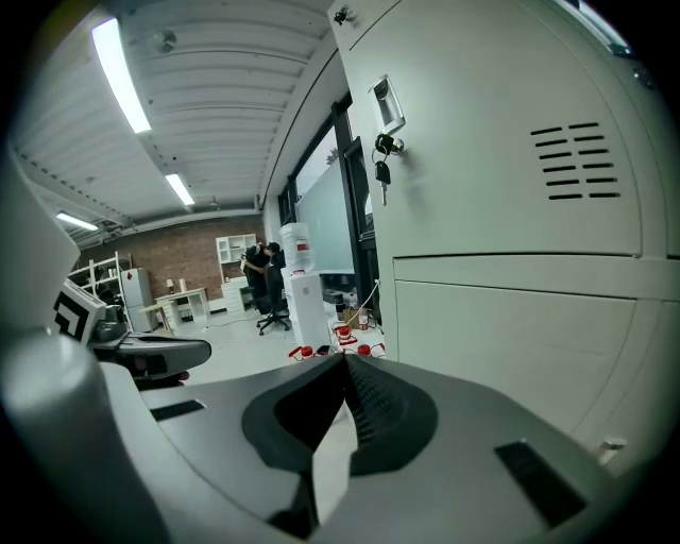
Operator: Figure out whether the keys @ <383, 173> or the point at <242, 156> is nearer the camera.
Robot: keys @ <383, 173>
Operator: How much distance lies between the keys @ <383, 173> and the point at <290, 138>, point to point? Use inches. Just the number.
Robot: 100.0
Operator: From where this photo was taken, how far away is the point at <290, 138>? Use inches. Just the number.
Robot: 71.4
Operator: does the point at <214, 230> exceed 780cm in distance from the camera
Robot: Nope
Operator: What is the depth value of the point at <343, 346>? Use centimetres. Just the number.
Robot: 87.0
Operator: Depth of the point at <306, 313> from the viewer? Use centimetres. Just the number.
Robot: 146.6
